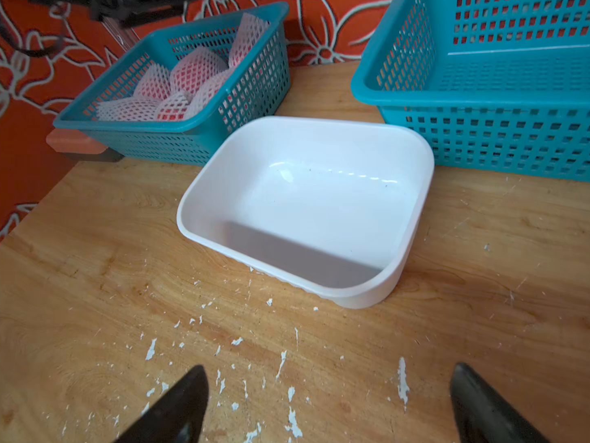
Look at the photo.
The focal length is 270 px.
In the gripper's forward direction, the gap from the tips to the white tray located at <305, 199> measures 0.250 meters.
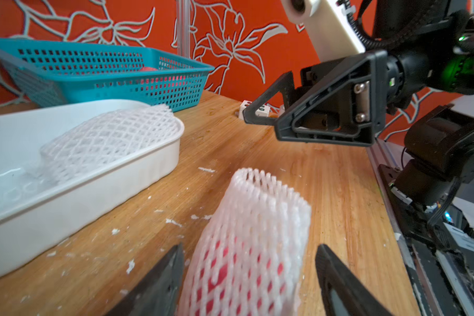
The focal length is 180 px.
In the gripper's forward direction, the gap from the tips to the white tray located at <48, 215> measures 0.045 meters.
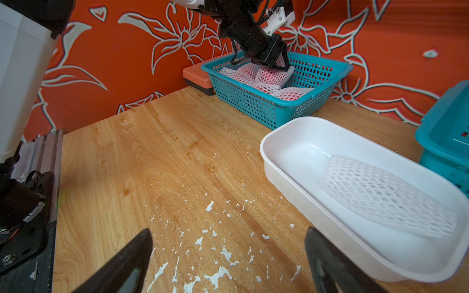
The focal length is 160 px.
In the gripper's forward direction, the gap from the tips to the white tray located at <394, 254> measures 0.073 meters.
